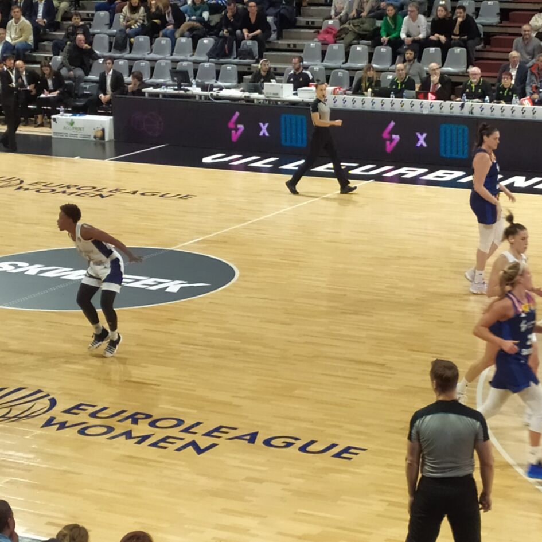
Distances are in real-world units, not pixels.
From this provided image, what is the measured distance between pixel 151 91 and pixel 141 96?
1.01 ft

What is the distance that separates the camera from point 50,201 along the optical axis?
57.1 ft

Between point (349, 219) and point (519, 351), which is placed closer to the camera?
point (519, 351)

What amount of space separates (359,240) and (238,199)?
3.21 meters

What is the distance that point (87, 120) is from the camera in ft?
77.5

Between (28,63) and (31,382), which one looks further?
(28,63)

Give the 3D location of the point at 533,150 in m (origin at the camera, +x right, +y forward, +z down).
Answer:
(4.48, 19.41, -2.05)

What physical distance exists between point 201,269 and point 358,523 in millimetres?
6739

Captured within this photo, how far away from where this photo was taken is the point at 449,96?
821 inches

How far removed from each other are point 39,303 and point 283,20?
15.6 m

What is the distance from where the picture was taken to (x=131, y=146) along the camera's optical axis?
22.8 meters

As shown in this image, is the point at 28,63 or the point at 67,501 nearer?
the point at 67,501

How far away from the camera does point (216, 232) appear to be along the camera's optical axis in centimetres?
1523

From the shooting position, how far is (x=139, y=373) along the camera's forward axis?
384 inches

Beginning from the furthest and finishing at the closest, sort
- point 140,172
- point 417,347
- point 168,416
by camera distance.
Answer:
point 140,172 → point 417,347 → point 168,416

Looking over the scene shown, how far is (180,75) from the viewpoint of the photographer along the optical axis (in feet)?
76.3

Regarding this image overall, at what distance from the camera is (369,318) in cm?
1143

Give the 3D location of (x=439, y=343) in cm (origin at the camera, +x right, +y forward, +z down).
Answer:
(156, 1060, 68)

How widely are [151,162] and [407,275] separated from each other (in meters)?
8.91

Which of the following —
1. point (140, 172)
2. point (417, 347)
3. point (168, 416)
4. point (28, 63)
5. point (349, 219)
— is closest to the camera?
point (168, 416)

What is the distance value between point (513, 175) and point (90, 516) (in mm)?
13732

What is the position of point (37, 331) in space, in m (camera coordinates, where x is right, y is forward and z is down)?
(-2.25, 11.00, 0.58)

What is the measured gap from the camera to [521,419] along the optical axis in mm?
8641
